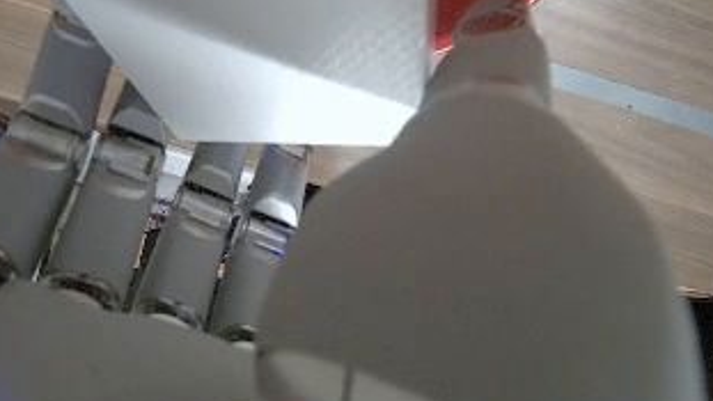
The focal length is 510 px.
Prompt: Work out how far the spot at pixel (558, 101) is from the camera's viewpoint. (Unit: centimetres) Format: JSON
Response: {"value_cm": 31.7}

Prompt: Kindly provide the distance between the spot at pixel (558, 101) and the spot at pixel (707, 127). (Unit: centimetres) Format: JSON
Response: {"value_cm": 8.1}

Prompt: The spot at pixel (562, 104) is how far from the camera, in centimetres? Format: JSON
Response: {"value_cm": 31.9}

Prompt: For this image, determine the depth of the spot at pixel (670, 74). (Unit: centimetres) Format: JSON
Response: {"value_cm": 28.6}

Prompt: What's the depth to the spot at pixel (707, 127), in centimetres? Format: JSON
Response: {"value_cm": 32.7}

Prompt: What is the distance between the camera and the spot at pixel (645, 182), in centimetres? Format: JSON
Response: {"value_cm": 40.6}

Prompt: Which one's nearer, the spot at pixel (599, 88) or the spot at pixel (638, 156)? Format: JSON
Response: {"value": "spot at pixel (599, 88)"}

